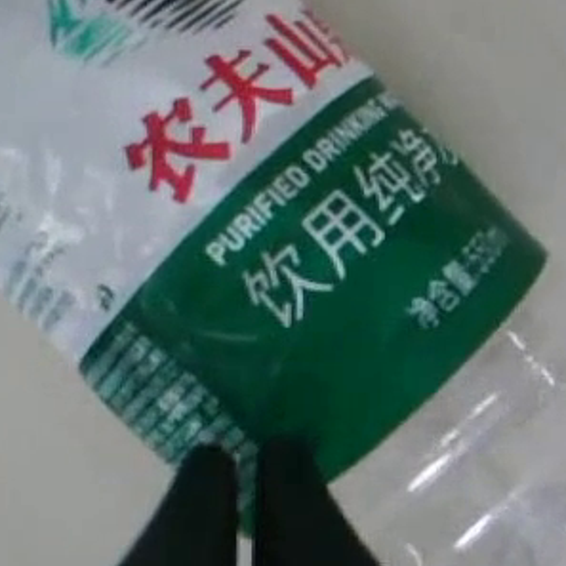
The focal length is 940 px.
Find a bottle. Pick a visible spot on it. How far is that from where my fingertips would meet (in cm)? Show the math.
Where the fingertips would meet: pixel (243, 510), depth ≈ 12.0 cm
Bottle: pixel (511, 502), depth ≈ 18.3 cm
Forward = object depth − fingertip depth = 18.3 − 12.0 = 6.3 cm
Right of the fingertips ≈ 5.2 cm
Down from the fingertips ≈ 1.5 cm
Distance = √(forward² + right² + down²) = √(6.3² + 5.2² + 1.5²) = 8.3 cm
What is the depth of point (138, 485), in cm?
20.5
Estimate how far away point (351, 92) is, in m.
0.137
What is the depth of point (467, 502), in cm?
18.5
